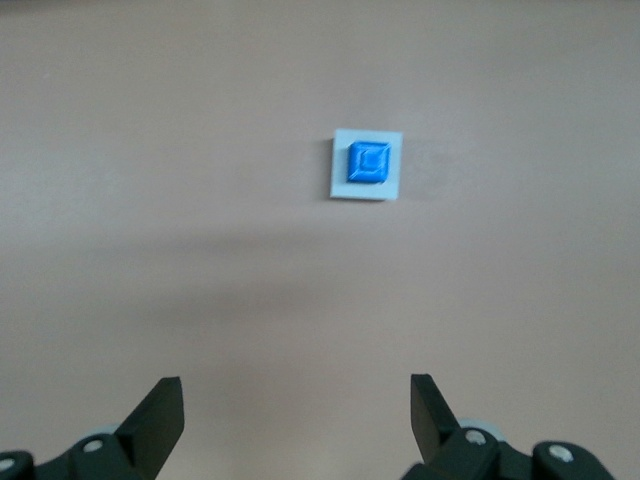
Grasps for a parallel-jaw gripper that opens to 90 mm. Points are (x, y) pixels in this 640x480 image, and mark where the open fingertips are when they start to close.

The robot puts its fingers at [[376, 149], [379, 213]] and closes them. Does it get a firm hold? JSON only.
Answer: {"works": false, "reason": "finger_hits_object"}

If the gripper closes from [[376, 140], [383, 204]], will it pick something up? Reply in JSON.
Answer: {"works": true}

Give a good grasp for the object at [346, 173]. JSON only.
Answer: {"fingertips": [[362, 138], [370, 202]]}

